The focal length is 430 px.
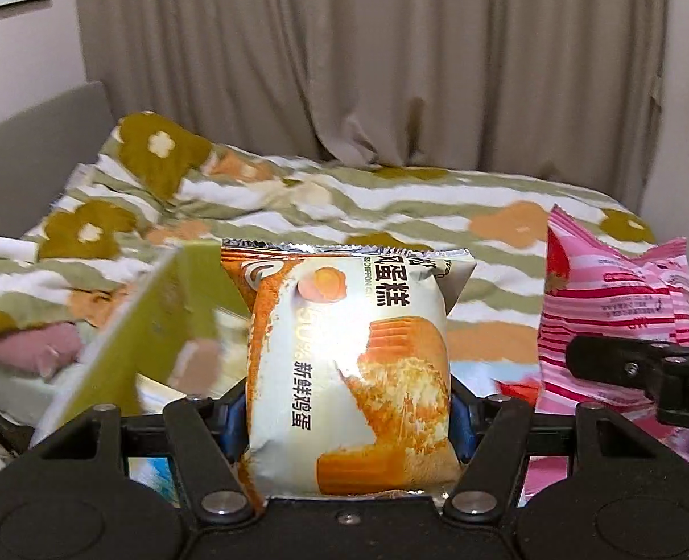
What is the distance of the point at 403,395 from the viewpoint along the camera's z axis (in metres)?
0.11

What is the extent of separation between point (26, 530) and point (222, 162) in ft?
4.25

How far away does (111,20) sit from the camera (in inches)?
47.52

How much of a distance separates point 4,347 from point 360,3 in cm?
133.4

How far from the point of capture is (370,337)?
119 mm

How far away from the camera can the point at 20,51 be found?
95.4 cm

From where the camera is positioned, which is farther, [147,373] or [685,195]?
[685,195]

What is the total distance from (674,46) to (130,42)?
1941 millimetres

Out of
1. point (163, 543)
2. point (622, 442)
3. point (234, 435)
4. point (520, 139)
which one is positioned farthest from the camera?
point (520, 139)

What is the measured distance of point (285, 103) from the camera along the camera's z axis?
1.39m

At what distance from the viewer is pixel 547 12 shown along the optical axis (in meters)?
1.06

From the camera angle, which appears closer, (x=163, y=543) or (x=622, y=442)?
(x=163, y=543)

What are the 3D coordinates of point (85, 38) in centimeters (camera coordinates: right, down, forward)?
(-102.7, -95.5, 124.2)

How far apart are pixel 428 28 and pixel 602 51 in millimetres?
606

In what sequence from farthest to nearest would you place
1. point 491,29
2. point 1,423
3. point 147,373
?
point 491,29 → point 1,423 → point 147,373

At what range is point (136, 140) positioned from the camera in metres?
1.10

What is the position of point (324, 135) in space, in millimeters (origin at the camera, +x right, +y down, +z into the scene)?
(-65, -455, 1281)

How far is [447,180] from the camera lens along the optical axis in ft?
4.05

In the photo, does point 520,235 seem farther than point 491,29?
No

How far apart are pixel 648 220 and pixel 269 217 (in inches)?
51.66

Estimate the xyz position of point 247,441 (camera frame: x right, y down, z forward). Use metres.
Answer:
(-0.027, 0.044, 0.108)

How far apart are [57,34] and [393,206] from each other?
4.587 feet

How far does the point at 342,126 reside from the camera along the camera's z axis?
1.35 m
